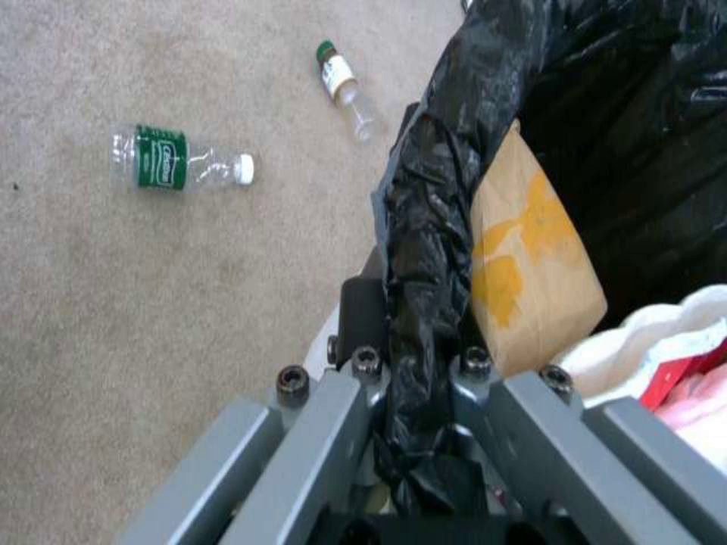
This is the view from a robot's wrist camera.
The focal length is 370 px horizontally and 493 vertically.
- more distant of the small bottle at (344, 87) / the green-labelled bottle at (179, 160): small bottle
- the point at (563, 310) vs the point at (104, 335) nearer: point at (563, 310)
- camera-to-point at (656, 312) distance (mm): 142
- the point at (642, 243) distance to camera (mm): 184
- sensor-to-point at (207, 174) distance (mm): 521
- larger camera distance the point at (292, 63) or the point at (612, 171): point at (292, 63)
